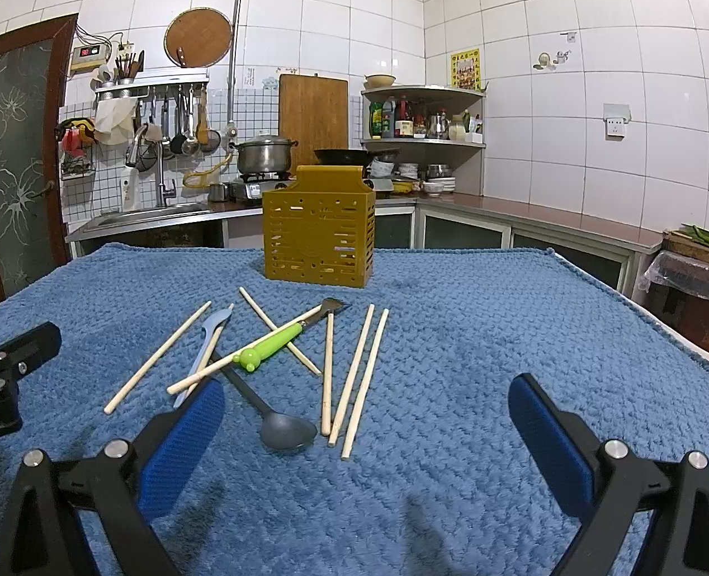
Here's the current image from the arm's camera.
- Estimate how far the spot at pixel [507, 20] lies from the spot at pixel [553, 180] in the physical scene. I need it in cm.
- around 101.5 centimeters
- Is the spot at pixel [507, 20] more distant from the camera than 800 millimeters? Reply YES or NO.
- YES
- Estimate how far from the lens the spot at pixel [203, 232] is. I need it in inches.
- around 49.2 inches
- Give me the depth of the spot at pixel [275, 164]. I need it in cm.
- around 138.9 centimeters
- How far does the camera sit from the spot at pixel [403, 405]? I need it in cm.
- around 24.6 centimeters
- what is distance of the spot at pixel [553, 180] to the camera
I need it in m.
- around 1.494 meters
